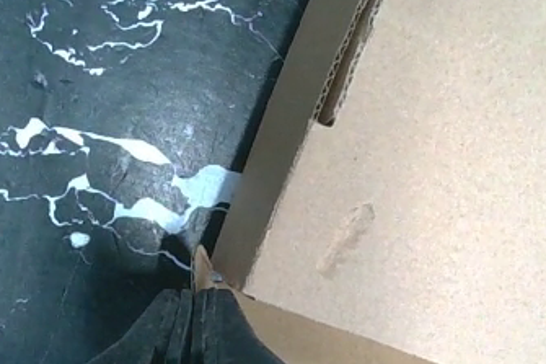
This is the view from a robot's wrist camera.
Tell me the gap between the fingertips and the box at (519, 159). Use millimeters.
Answer: ~84 millimeters.
